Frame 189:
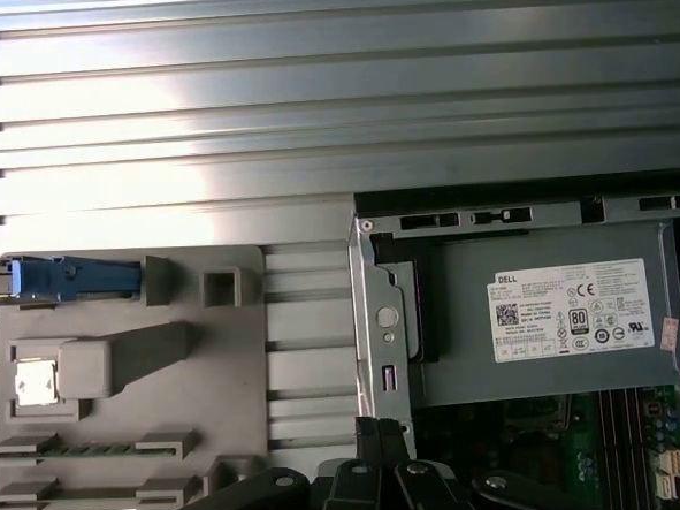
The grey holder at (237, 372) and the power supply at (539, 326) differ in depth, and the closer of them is the power supply.
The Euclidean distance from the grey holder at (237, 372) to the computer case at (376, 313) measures 0.203 m.
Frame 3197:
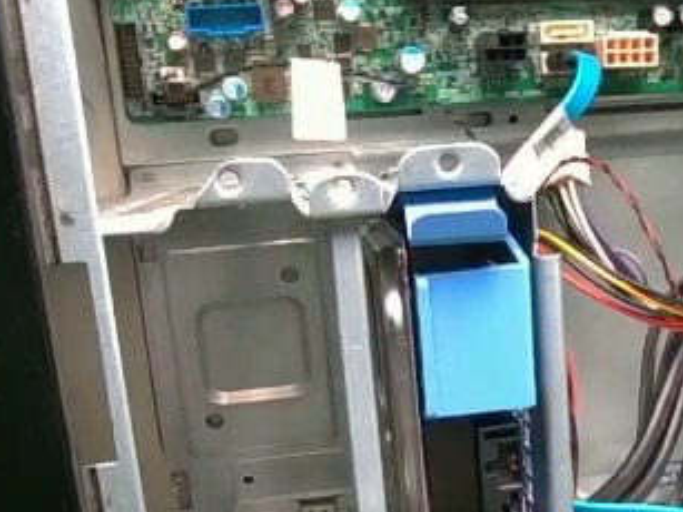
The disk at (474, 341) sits 0.155 m from the camera.
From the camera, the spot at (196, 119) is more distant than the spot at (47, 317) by 0.160 m.
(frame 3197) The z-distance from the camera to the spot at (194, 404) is 0.314 m.
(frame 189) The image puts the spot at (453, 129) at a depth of 0.381 m.
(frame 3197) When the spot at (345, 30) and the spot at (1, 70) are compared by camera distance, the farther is the spot at (345, 30).
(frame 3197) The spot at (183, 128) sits 0.297 m from the camera.
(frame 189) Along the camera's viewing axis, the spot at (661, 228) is 0.218 m out.
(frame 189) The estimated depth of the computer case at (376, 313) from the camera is 0.202 m.
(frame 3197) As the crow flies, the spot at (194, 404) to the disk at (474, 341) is 0.179 m.
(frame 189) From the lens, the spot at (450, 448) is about 0.345 m away.
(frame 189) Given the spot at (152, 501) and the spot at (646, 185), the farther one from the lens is the spot at (152, 501).
